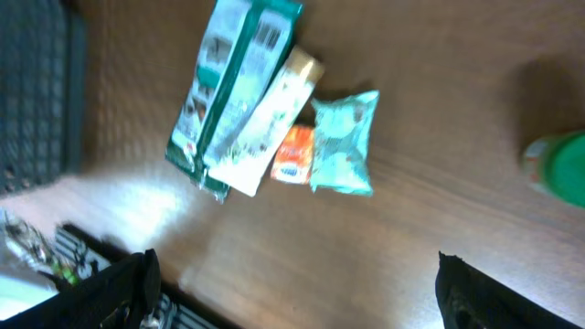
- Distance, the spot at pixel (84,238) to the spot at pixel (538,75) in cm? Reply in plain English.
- The distance of the spot at pixel (84,238) from the spot at pixel (538,75) is about 79.4 centimetres.
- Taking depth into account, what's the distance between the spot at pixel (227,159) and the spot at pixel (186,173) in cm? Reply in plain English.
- The actual distance between the spot at pixel (227,159) and the spot at pixel (186,173) is close to 11.6 centimetres.
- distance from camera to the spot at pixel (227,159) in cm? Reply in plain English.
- The z-distance from the camera to the spot at pixel (227,159) is 41.5 centimetres.
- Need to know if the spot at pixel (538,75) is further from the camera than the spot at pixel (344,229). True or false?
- false
